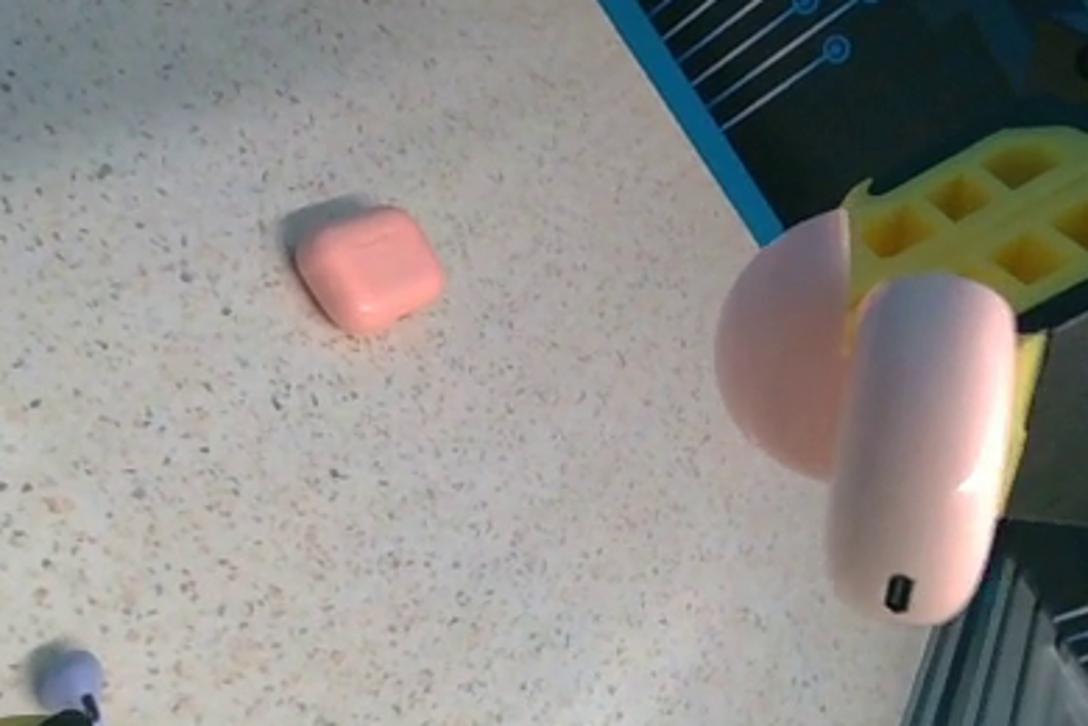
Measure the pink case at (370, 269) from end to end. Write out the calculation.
Physical size ≈ 4.1 cm
Opposite edges: (343, 222), (398, 316)
Size in pixels = sqrt((398 - 343)^2 + (316 - 222)^2) = 109 px
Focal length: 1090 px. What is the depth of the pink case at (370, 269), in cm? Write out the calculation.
Depth = focal length * physical size / size in pixels = 1090 * 4.1 / 109 = 41.0 cm
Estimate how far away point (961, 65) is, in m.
0.668
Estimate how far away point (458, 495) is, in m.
0.421
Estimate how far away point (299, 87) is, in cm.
45.3
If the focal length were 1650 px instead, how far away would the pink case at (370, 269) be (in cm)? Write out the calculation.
Depth = focal length * physical size / size in pixels = 1650 * 4.1 / 109 = 62.1 cm
